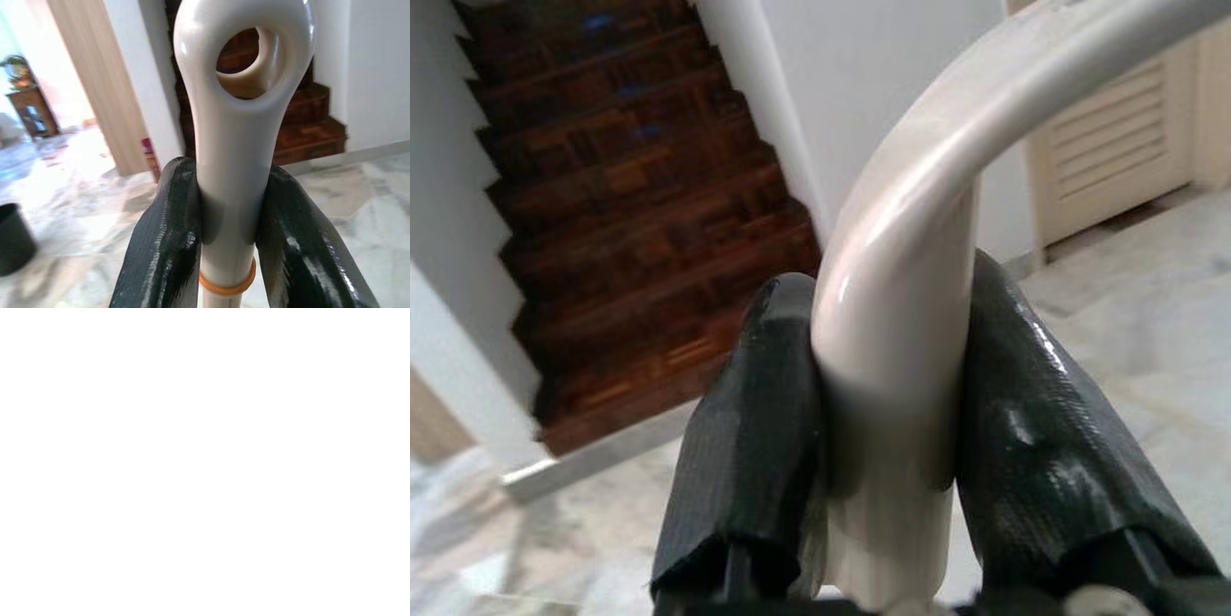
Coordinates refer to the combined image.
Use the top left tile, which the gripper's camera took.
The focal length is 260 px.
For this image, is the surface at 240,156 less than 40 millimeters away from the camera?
No

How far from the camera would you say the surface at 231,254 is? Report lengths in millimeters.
85 millimeters from the camera.

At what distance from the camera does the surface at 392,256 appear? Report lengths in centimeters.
Somewhere near 88.5 centimeters.

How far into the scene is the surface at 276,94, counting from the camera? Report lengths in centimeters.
The camera is 6.1 centimeters from the surface at 276,94.

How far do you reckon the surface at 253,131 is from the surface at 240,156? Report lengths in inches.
Roughly 0.3 inches.

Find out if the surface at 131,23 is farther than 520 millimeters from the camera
Yes

